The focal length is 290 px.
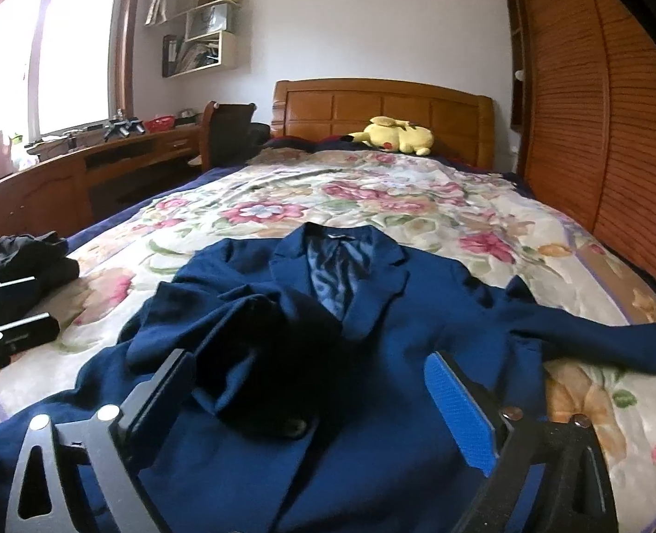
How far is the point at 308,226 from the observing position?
0.499 metres

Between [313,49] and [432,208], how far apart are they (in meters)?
1.544

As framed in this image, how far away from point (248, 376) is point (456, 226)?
1.907 feet

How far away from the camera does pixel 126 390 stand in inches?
7.61

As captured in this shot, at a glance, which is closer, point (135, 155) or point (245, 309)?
point (245, 309)

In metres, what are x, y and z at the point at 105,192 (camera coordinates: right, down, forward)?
(-1.074, -0.371, 1.046)

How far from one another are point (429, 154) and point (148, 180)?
1.569m

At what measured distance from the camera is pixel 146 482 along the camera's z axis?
4.73 inches

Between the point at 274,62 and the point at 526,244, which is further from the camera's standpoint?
the point at 274,62

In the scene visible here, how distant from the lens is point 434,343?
266 millimetres

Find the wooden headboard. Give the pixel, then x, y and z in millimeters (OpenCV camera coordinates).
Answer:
(382, 105), at (347, -978, 1527)

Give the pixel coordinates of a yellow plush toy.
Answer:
(399, 135)

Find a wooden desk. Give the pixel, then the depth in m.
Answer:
[82, 175], 0.843 m

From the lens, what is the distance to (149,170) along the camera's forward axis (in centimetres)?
131.7

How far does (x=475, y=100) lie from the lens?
4.567 feet

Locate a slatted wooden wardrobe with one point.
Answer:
(614, 142)

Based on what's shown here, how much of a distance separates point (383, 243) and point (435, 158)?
118.4 centimetres

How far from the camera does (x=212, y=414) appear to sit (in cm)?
18.6

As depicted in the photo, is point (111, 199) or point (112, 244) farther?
point (111, 199)

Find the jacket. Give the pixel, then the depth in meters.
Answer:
(359, 327), 0.293 meters

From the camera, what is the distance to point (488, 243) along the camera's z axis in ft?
1.746

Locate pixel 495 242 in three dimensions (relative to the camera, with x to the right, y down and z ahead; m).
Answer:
(0.363, -0.054, 0.540)
